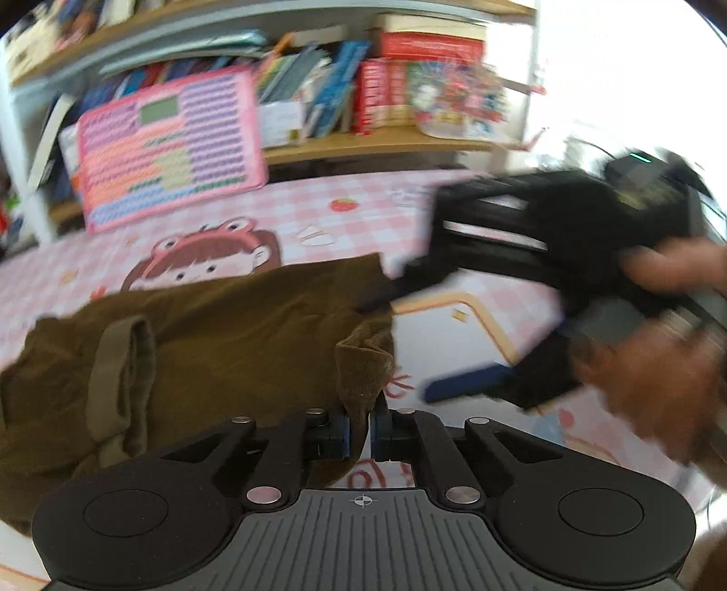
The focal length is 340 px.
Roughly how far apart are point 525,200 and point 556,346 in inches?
3.09

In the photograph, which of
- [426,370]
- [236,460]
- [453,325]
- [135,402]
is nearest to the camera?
[236,460]

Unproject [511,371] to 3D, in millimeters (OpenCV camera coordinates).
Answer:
(83, 33, 179)

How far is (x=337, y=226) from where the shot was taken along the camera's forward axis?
394mm

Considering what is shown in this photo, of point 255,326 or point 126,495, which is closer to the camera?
point 126,495

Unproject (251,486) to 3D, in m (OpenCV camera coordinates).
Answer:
(-0.023, 0.036, 0.061)

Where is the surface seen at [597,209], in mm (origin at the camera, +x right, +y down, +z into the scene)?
(98, -44, 114)

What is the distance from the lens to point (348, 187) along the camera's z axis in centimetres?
47.7

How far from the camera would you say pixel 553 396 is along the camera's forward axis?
172 millimetres

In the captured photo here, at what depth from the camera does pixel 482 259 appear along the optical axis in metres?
0.15

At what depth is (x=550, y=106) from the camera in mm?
472

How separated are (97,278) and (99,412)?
26.6 cm

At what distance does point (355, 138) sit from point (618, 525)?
61.3 cm

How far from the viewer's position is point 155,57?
33.1cm

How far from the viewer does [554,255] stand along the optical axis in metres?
0.13

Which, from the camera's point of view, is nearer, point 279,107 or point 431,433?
point 431,433

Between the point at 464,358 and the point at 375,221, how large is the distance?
0.718 ft

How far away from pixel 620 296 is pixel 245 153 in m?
0.50

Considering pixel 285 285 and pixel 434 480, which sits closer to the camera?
pixel 434 480

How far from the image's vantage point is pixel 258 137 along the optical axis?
45.3cm

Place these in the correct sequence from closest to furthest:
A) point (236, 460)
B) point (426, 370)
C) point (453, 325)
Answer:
1. point (236, 460)
2. point (426, 370)
3. point (453, 325)

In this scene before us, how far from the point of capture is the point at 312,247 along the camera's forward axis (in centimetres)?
36.2

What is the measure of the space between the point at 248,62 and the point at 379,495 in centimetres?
61.9
